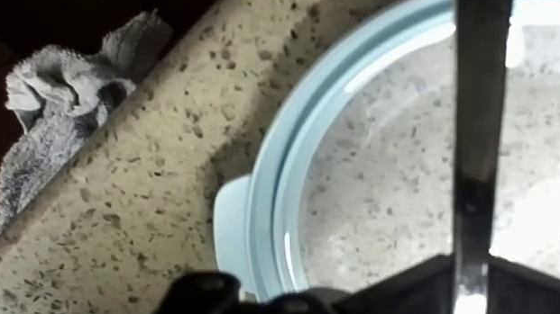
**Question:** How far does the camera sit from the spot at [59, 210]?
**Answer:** Around 25.5cm

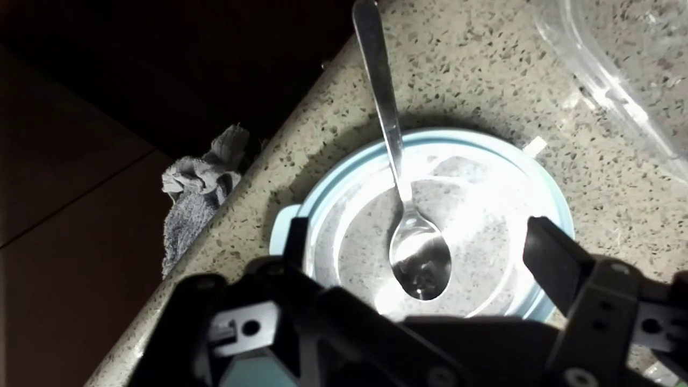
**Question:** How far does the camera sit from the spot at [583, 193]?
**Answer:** Around 26.1cm

